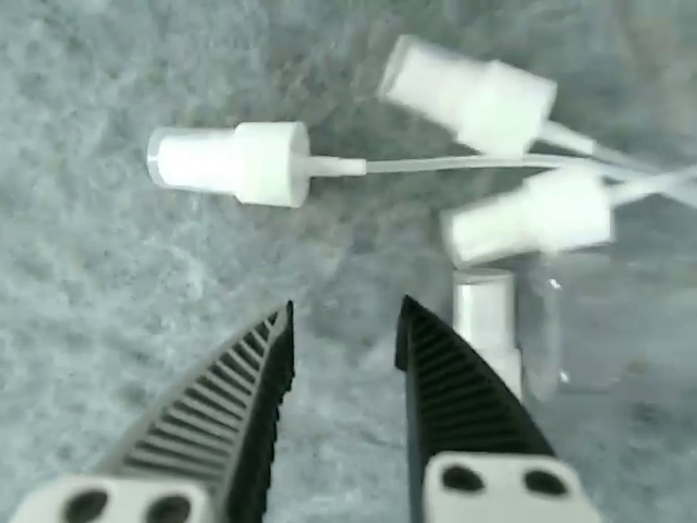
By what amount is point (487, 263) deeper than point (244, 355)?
~34mm
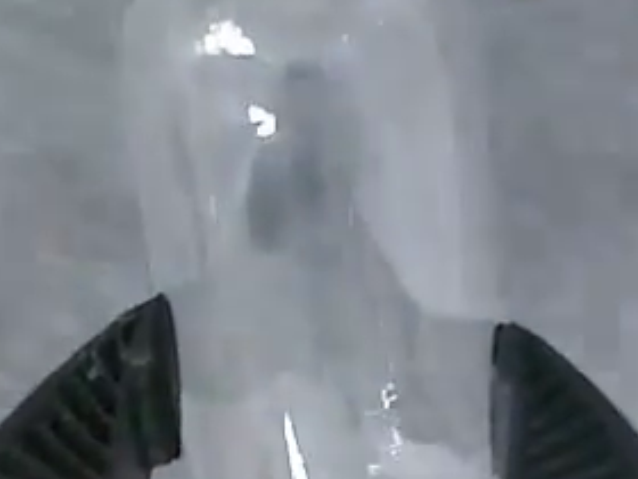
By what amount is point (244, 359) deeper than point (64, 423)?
~34mm
